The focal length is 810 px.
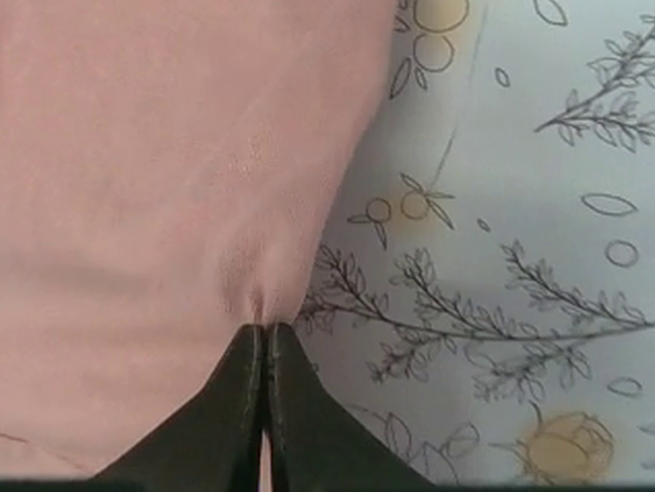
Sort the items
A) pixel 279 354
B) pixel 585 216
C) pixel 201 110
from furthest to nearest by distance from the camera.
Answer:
1. pixel 201 110
2. pixel 585 216
3. pixel 279 354

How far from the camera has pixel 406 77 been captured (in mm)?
195

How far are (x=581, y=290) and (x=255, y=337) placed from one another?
88 millimetres

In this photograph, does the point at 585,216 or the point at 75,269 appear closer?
the point at 585,216

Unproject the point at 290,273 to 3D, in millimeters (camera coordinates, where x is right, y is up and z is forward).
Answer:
(-9, -6, 189)

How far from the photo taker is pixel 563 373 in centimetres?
19.2

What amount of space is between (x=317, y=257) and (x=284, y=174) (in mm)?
24

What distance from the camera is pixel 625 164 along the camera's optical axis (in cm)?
18.2

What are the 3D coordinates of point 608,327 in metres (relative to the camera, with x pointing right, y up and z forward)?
(0.063, -0.018, 0.188)

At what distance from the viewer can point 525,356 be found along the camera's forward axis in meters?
0.194

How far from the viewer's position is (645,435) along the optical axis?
0.616 ft

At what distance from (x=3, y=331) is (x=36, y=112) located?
6.7cm

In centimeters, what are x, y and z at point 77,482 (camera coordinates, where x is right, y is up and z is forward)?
(-1.1, -1.0, 3.4)

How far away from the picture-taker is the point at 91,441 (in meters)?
0.238

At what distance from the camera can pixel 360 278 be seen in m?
0.204

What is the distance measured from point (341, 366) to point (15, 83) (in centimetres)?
12.2

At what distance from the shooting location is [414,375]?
7.99 inches

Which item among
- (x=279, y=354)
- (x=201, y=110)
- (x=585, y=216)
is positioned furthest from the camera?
(x=201, y=110)

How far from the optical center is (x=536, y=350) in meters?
0.193

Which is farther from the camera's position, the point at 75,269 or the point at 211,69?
the point at 75,269

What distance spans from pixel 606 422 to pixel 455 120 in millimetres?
77

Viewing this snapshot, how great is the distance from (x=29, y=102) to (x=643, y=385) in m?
0.175

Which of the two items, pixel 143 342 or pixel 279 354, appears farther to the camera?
pixel 143 342
